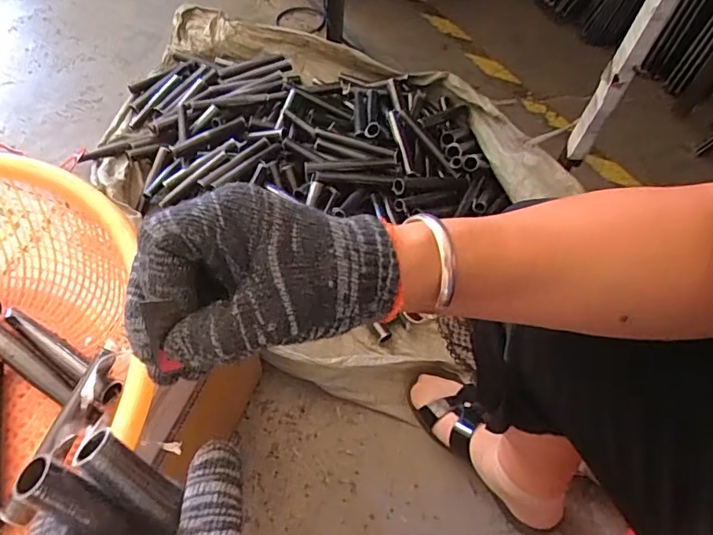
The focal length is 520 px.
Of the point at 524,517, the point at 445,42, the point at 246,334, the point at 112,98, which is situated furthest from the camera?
the point at 445,42

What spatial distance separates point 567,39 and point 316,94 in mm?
614

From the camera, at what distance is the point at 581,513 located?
716 millimetres

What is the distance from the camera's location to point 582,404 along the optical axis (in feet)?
1.414

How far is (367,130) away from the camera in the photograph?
2.870 ft

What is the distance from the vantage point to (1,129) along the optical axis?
3.247 ft

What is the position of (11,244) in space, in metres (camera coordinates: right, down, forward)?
(-0.357, -0.024, 0.494)

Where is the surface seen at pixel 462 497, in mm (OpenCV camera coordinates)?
(132, 301, 719)

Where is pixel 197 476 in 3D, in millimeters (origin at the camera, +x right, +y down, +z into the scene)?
(-70, 90, 221)

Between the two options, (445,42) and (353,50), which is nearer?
(353,50)

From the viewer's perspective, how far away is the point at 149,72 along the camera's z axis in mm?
1094

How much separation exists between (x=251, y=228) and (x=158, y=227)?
0.132ft

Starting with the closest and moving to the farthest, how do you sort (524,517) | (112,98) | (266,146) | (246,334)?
(246,334), (524,517), (266,146), (112,98)

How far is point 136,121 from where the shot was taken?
0.991m

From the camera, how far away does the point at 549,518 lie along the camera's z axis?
0.632m

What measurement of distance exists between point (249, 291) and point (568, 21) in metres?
1.281

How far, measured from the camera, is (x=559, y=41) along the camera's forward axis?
48.26 inches

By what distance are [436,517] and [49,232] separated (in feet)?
1.911

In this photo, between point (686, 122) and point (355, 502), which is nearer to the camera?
point (355, 502)

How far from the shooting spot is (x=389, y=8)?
1241 millimetres

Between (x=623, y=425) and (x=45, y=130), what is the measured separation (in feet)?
3.606

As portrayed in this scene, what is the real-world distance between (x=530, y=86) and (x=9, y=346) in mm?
1110

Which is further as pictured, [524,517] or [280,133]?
[280,133]
